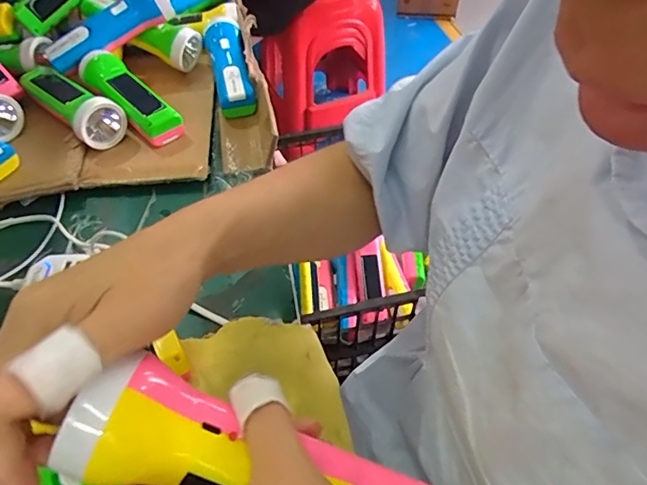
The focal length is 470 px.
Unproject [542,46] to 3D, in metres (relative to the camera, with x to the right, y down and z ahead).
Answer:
(0.103, -0.092, 0.224)

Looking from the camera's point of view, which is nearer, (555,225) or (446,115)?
(555,225)

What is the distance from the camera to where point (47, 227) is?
440mm

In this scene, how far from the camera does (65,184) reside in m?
0.456

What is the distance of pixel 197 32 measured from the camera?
1.924ft

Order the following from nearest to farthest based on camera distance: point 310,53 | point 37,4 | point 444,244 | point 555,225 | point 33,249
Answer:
point 555,225 → point 444,244 → point 33,249 → point 37,4 → point 310,53

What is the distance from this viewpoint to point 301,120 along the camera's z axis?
1503 mm

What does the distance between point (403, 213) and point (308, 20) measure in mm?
1139

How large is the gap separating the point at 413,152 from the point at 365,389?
0.229m

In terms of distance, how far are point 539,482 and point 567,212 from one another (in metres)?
0.107

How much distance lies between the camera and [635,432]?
6.05 inches

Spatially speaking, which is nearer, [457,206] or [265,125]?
[457,206]

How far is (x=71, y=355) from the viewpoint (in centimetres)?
15.9

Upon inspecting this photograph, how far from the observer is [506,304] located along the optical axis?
0.219 meters

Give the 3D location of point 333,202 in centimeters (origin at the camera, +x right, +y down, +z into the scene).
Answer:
(0.6, -2.7, 31.5)

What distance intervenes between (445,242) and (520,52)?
4.11 inches

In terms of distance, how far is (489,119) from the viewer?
9.60 inches

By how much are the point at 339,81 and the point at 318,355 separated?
163.8 cm

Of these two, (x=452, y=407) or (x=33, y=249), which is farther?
(x=33, y=249)

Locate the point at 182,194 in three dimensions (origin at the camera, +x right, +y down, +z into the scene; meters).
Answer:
(-0.143, -0.049, 0.470)

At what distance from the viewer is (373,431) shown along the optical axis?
42.5cm

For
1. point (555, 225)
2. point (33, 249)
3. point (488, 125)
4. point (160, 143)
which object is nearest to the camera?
point (555, 225)
